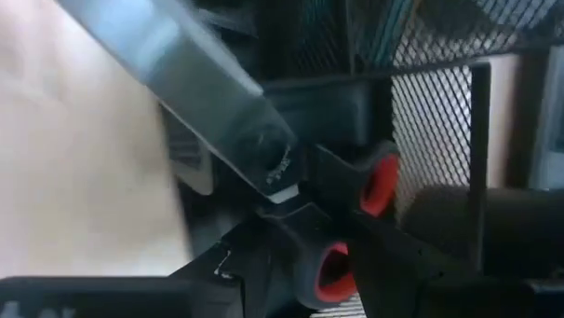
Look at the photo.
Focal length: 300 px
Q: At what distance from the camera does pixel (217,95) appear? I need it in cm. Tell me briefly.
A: The distance from the camera to pixel (217,95) is 8.7 centimeters.
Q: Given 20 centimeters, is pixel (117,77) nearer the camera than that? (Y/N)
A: Y.
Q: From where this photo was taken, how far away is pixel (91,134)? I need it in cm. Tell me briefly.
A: Pixel (91,134) appears at a camera distance of 9.4 centimeters.
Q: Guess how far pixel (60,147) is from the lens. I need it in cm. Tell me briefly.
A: From the lens, pixel (60,147) is about 9.0 centimeters away.
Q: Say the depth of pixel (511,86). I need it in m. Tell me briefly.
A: Pixel (511,86) appears at a camera distance of 0.210 meters.
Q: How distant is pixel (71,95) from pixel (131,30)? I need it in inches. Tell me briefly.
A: From pixel (131,30) to pixel (71,95) it is 1.3 inches.
